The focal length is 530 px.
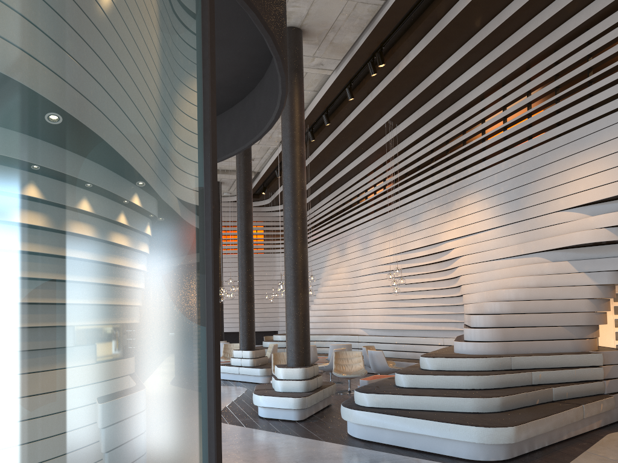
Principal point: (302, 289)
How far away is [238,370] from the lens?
12124mm

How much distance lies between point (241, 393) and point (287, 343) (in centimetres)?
258

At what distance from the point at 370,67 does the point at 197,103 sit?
890cm

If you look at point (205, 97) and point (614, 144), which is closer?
point (205, 97)

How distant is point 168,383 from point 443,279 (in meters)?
10.4

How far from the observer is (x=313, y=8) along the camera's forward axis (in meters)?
7.83

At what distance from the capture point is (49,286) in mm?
1020

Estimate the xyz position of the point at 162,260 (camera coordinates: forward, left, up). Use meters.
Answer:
(1.22, 0.32, 0.07)

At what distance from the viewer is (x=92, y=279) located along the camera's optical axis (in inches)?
42.7

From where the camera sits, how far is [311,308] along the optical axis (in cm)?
1639

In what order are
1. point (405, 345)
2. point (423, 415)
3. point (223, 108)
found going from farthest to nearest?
point (405, 345) > point (423, 415) > point (223, 108)

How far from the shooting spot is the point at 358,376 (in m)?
9.85

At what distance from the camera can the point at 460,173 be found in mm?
9890

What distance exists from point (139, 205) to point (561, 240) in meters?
7.36

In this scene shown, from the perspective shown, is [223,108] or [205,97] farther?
[223,108]

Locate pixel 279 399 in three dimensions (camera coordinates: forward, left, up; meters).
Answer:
(7.51, 0.33, -1.56)

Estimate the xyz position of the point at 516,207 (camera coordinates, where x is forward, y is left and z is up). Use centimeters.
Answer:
(841, -338, 129)

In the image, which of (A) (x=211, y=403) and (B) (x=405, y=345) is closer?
(A) (x=211, y=403)

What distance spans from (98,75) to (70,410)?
69 cm

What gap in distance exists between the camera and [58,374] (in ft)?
3.36

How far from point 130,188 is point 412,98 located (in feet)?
32.8

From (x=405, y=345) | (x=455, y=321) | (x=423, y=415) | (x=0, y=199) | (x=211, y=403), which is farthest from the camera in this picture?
(x=405, y=345)

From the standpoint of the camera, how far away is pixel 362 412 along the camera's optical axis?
6.17 m
